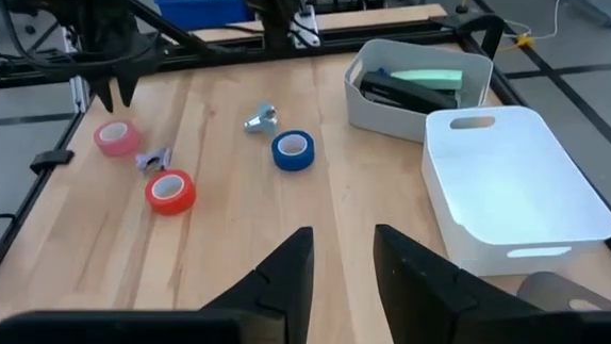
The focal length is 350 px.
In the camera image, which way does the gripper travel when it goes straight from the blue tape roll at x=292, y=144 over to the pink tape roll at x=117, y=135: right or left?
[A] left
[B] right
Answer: [A]
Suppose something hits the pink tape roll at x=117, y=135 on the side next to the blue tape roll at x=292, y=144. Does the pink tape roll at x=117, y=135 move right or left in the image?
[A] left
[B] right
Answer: [A]
